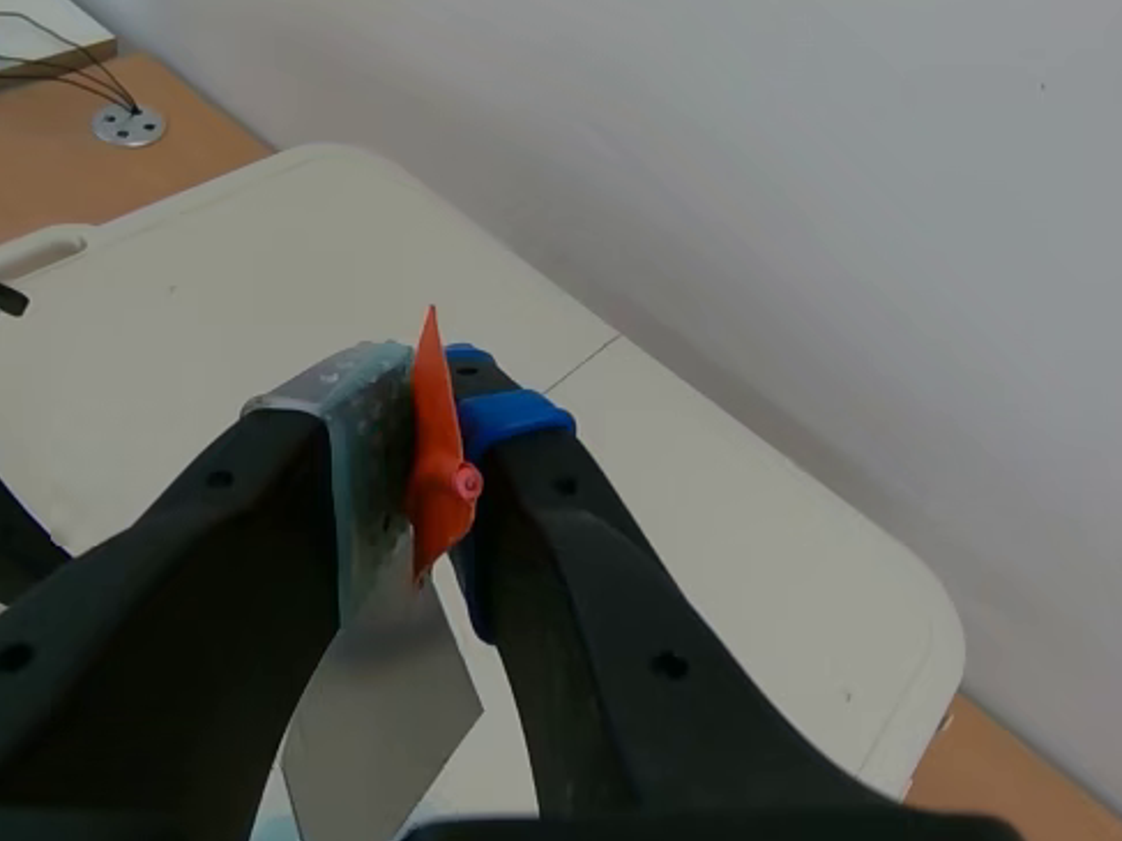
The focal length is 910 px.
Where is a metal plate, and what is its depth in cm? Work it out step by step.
Position in the image: (120, 130)
Opposite edges: (92, 123), (164, 129)
Span in the image = √((164 − 92)² + (129 − 123)²) = 72 px
Actual span ≈ 7.4 cm
Distance = focal length × actual span / span in the image = 910 × 7.4 / 72 = 93.5 cm
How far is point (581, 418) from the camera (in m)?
0.542
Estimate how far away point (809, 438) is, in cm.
70.3
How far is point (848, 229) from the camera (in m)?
0.600
